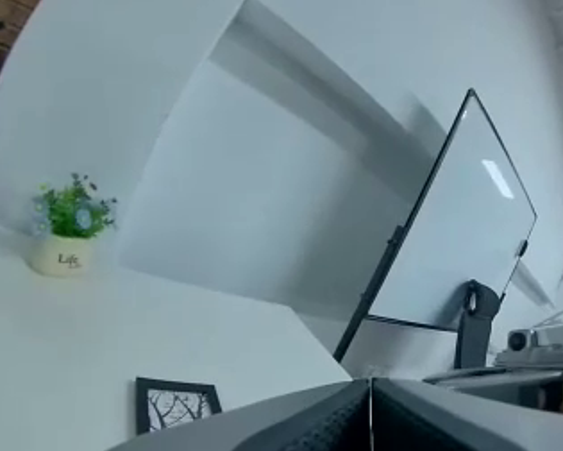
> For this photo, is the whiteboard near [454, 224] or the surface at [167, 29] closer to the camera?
Between the whiteboard near [454, 224] and the surface at [167, 29], the one closer to the camera is the surface at [167, 29].
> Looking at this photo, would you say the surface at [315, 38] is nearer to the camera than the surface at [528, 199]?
Yep.
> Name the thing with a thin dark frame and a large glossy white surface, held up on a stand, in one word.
Whiteboard
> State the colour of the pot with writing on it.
The pot is a creamy off-white.
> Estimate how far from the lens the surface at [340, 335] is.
Measured from the camera, the surface at [340, 335] is 1.203 m away.
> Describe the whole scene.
A white surface holds a small potted plant with green leaves and pale blue flowers, along with a dark-framed picture of bare branches. Behind it is a pale wall with a recess, and a whiteboard on a dark stand is at the right. The dark and grey parts of a gripper show at the bottom edge, and the view is tilted.
